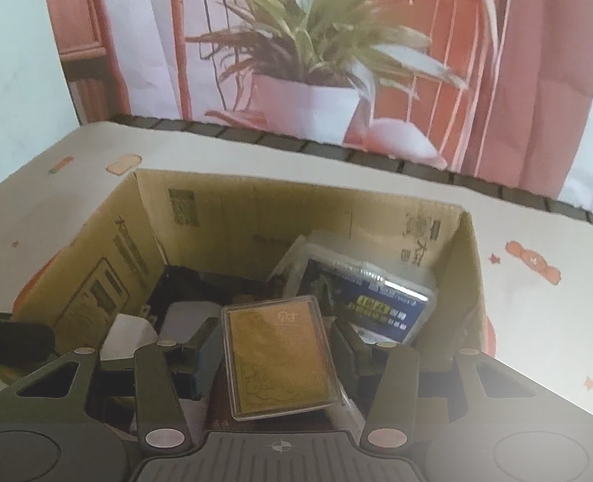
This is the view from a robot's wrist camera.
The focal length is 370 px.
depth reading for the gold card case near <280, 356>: 11.7 cm.
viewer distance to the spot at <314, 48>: 39.5 cm.
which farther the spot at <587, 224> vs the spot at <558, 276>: The spot at <587, 224>.
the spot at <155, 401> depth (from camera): 6.6 cm.
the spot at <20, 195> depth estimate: 40.8 cm.
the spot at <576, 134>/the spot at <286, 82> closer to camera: The spot at <576, 134>.
